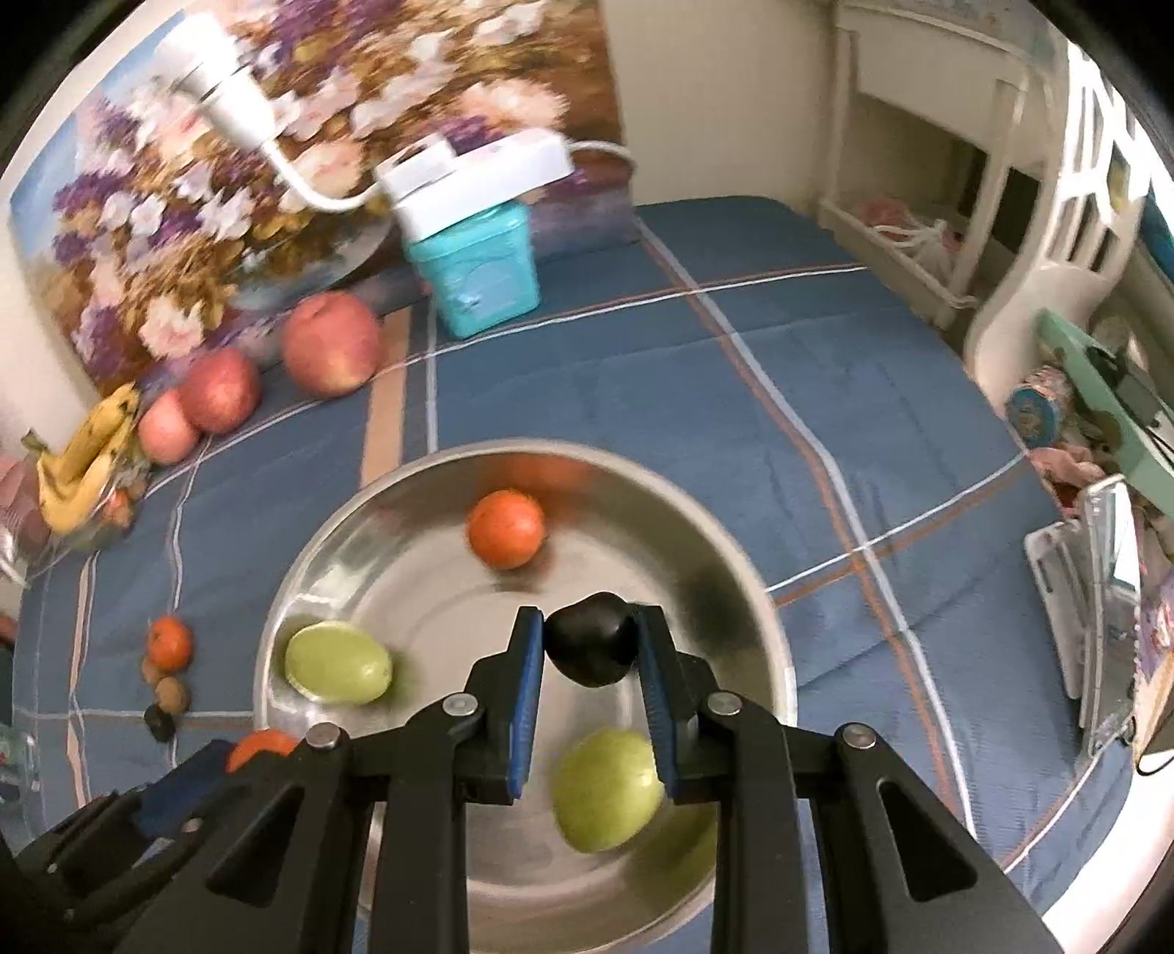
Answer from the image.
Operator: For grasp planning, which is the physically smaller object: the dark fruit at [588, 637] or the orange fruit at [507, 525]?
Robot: The dark fruit
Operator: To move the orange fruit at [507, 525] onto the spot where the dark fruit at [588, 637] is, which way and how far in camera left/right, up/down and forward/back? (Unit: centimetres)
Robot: Right: 3cm, down: 3cm, back: 8cm
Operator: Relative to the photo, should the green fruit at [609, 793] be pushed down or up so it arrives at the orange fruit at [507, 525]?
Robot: Up
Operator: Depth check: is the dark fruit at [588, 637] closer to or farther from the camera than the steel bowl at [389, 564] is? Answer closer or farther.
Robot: Closer
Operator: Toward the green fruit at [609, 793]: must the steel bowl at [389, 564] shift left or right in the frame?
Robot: Right
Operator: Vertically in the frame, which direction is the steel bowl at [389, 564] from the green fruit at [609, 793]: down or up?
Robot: Up
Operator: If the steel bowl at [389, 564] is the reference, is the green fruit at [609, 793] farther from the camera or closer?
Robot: Closer
